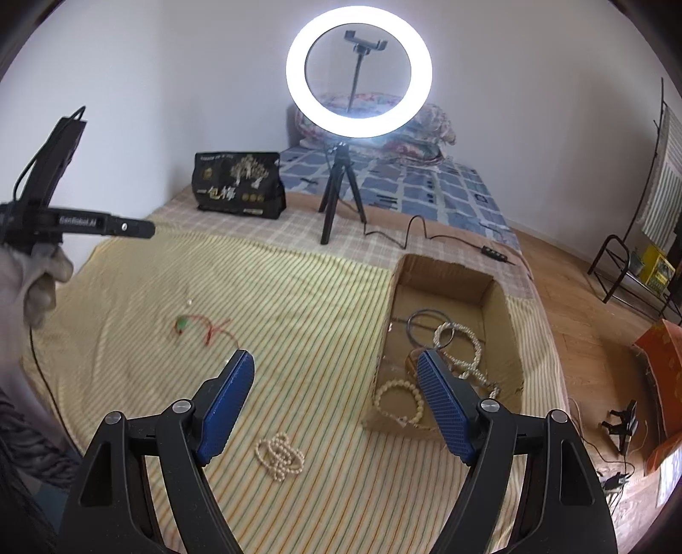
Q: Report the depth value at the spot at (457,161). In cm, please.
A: 140.3
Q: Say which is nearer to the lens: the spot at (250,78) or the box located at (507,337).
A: box located at (507,337)
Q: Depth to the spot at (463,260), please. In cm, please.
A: 51.0
